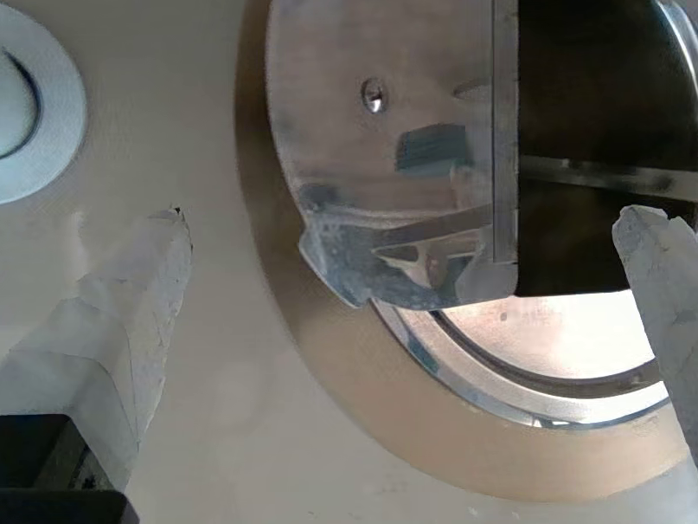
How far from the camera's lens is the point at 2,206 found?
16.5 cm

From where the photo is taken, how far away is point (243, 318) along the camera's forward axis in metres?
0.190

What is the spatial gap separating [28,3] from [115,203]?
2.52 inches

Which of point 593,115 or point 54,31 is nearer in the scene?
point 54,31

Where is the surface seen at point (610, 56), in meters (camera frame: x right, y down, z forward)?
(0.115, -0.090, 0.245)

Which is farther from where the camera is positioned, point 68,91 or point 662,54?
point 662,54

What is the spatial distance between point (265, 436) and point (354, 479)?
0.038 metres

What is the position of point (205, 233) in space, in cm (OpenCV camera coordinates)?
(-4.7, -0.9, 18.5)

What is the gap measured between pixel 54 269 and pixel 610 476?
23.4 cm

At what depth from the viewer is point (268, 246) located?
191 mm

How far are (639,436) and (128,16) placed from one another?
263 mm

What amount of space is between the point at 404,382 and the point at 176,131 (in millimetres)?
119

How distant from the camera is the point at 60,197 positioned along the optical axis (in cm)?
17.0

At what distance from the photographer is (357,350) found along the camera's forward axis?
203mm

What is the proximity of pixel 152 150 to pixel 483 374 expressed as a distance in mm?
145

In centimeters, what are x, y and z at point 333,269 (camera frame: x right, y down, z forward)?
(-0.4, 0.2, 15.5)

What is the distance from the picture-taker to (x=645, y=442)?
25.1 cm

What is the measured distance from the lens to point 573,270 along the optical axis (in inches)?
9.21

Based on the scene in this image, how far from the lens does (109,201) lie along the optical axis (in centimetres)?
17.5

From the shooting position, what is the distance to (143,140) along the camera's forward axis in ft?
0.585
